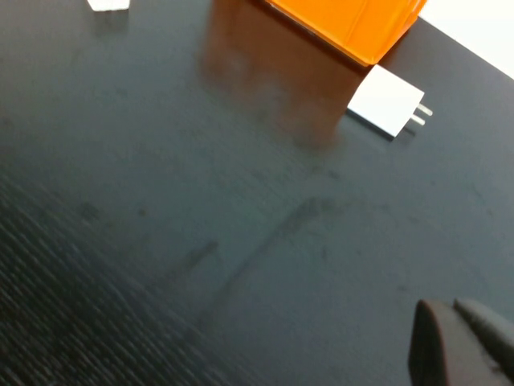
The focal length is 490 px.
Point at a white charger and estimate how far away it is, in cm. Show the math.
Pixel: (385, 101)
Edges: (378, 127), (407, 82)
Size in the image = sqrt((407 - 378)^2 + (127 - 82)^2) = 54 px
Actual size: about 4.8 cm
Distance from the camera = focal length * actual size / size in the image = 490 * 4.8 / 54 = 43.6 cm
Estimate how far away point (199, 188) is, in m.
0.358
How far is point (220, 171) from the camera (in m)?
0.373
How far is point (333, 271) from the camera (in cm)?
35.1
